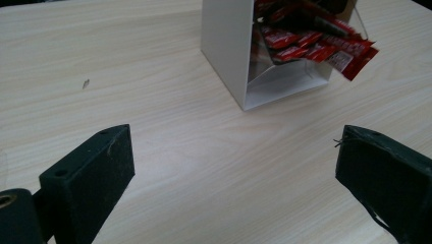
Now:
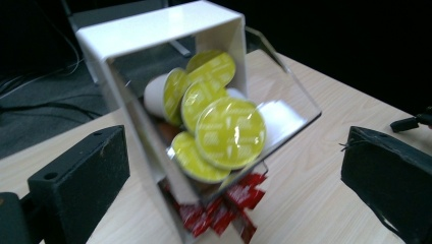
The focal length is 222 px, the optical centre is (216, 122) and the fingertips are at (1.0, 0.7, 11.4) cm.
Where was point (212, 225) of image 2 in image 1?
[306, 55]
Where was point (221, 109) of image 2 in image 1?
out of view
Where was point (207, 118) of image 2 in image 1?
out of view
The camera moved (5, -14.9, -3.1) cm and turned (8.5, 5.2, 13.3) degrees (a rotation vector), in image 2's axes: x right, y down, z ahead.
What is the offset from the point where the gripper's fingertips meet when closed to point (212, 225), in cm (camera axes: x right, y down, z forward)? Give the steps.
In image 1: (306, 55)
Lens distortion: small
Without the rotation = (306, 55) rotated by (-8.5, -5.2, -13.3) degrees = (268, 76)
Parallax in y = 76 - 225 = -149 px
Pixels from centre = 76 - 122 = -46 px
Depth = (focal length * move down - pixels from centre * move ahead) / parallax = (222 * (-14.9) - (-46) * (-3.1)) / (-149) = (-3307.8 - 142.6) / (-149) = -3450.4 / (-149) = 23.2 cm
Right of the camera = (x - centre x) * depth / focal length = (212 - 216) * 23.2 / 222 = -0.4 cm
Down from the camera = (y - centre y) * depth / focal length = (225 - 122) * 23.2 / 222 = 10.8 cm
From the fingertips = (right, down, depth) - fingertips = (-0.4, 10.8, 23.2) - (1.0, 0.7, 11.4) = (-1.4, 10.1, 11.8) cm
Between the fingers? no
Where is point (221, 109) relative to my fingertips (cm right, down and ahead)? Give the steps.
In image 1: out of view, so can't triangulate
Depth: about 17.1 cm
Right of the camera = (x - centre x) * depth / focal length = (221 - 216) * 17.1 / 222 = 0.4 cm
Down from the camera = (y - centre y) * depth / focal length = (109 - 122) * 17.1 / 222 = -1.0 cm
From the fingertips = (right, down, depth) - fingertips = (0.4, -1.0, 17.1) - (1.0, 0.7, 11.4) = (-0.6, -1.7, 5.7) cm
Between the fingers? no
